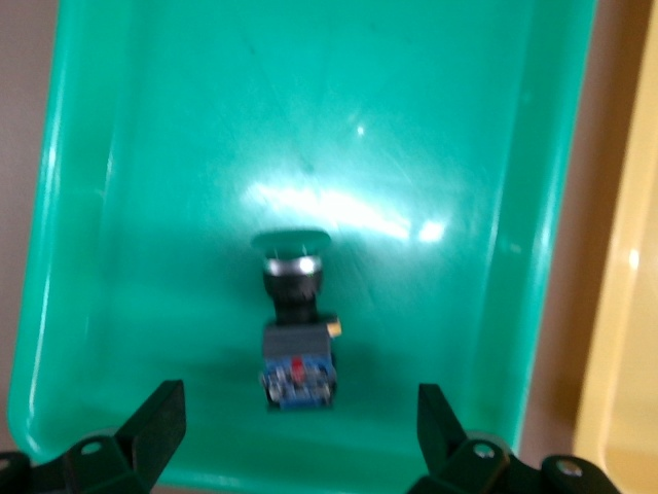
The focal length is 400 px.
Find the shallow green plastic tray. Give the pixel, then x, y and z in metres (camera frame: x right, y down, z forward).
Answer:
(495,206), at (0.089, -0.023, 0.216)

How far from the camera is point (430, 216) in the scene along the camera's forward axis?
0.711 feet

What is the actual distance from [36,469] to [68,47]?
18.1 centimetres

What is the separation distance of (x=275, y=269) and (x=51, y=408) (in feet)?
0.450

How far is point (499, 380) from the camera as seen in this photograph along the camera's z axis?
20.5 cm

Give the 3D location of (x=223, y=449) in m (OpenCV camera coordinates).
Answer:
(-0.056, 0.105, 0.206)

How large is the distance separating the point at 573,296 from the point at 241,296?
0.183 meters

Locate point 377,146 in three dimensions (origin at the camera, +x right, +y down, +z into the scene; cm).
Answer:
(2.5, -5.5, 21.5)

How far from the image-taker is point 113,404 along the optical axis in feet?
0.708

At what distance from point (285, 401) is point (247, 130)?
14.1 centimetres

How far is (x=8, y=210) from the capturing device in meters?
0.212

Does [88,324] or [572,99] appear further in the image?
[88,324]

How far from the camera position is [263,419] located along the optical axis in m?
0.220

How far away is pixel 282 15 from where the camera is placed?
0.693 feet

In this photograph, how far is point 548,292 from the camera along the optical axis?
0.715ft

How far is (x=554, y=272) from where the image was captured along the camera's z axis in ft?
0.713

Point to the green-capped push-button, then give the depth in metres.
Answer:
(296, 330), 0.192 metres
